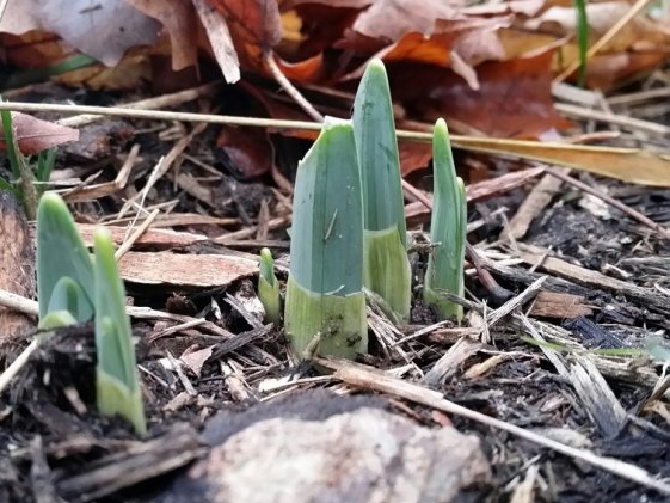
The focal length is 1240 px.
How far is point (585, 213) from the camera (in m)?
0.42
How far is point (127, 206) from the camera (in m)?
0.40
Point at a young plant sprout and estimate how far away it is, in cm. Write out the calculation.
Pixel: (381, 194)
Opposite edges: (369, 65), (398, 323)
Size in the image = sqrt((398 - 369)^2 + (323 - 65)^2) = 260 px
Physical size ≈ 6.9 cm
Depth = focal length * physical size / size in the image = 1240 * 6.9 / 260 = 32.9 cm
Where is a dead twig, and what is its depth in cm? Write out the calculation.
Pixel: (289, 86)
Opposite edges: (264, 50), (318, 121)
Size in the image = sqrt((318 - 264)^2 + (121 - 50)^2) = 89 px
Physical size ≈ 3.0 cm
Depth = focal length * physical size / size in the image = 1240 * 3.0 / 89 = 41.8 cm
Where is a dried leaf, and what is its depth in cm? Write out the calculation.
Pixel: (486, 104)
Opposite edges: (392, 87), (552, 103)
Size in the image = sqrt((552 - 392)^2 + (103 - 87)^2) = 161 px
Physical size ≈ 6.0 cm
Depth = focal length * physical size / size in the image = 1240 * 6.0 / 161 = 46.2 cm
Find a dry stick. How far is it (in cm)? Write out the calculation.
Pixel: (146, 104)
Opposite edges: (60, 124), (217, 87)
Size in the image = sqrt((217 - 60)^2 + (124 - 87)^2) = 161 px
Physical size ≈ 5.7 cm
Depth = focal length * physical size / size in the image = 1240 * 5.7 / 161 = 43.9 cm
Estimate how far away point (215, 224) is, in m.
0.41
